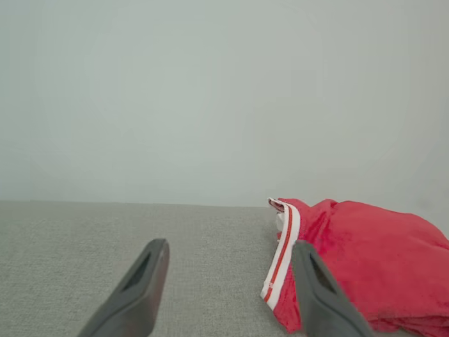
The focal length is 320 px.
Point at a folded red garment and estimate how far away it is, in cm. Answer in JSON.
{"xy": [394, 275], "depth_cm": 26.7}
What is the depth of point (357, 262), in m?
0.282
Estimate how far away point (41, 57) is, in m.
0.537
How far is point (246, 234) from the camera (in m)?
0.400
